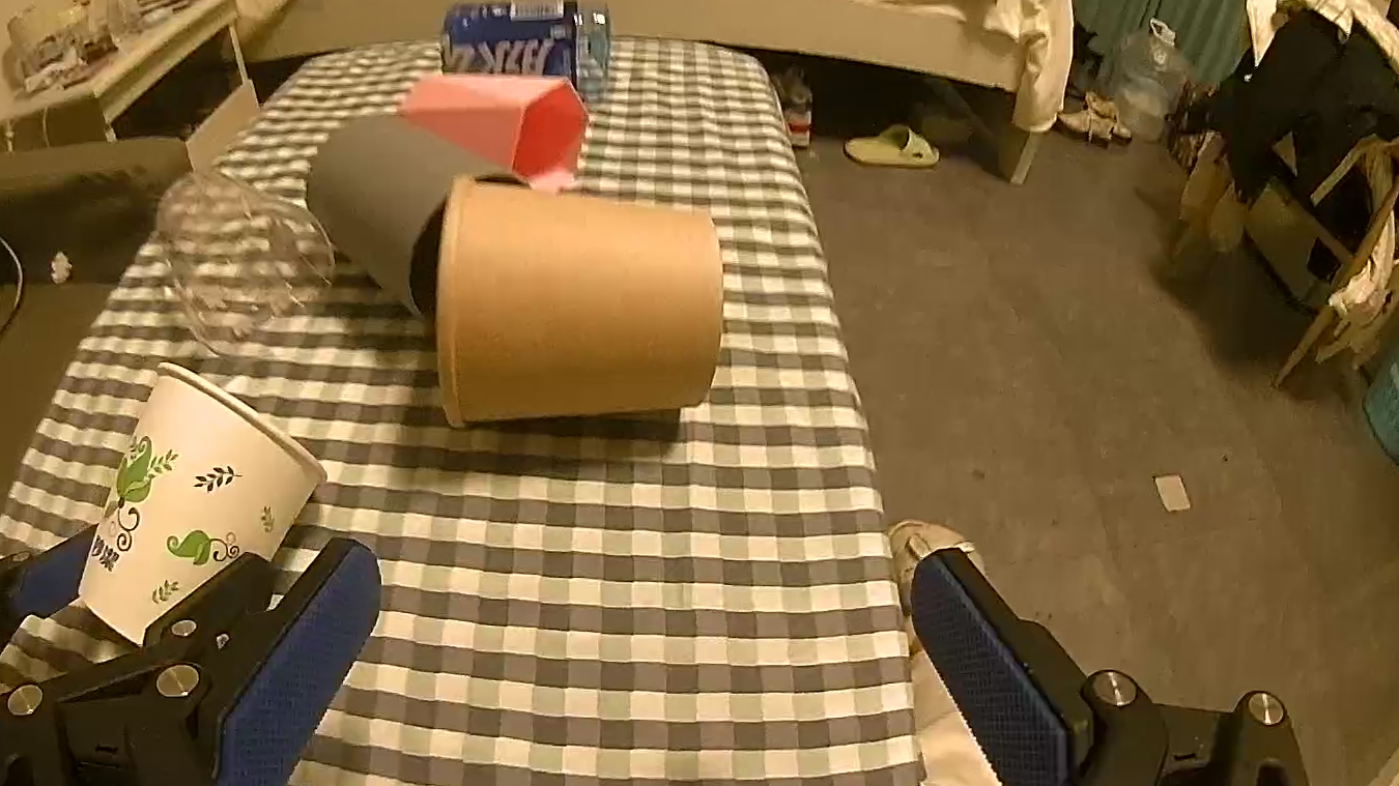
The width of the brown paper cup at <571, 306> is 89mm.
The 3D distance between the nightstand at <150, 57> and the brown paper cup at <571, 306> comes to 1094mm.
Depth-wise, of the brown paper cup at <571, 306> and the nightstand at <150, 57>, the nearer is the brown paper cup.
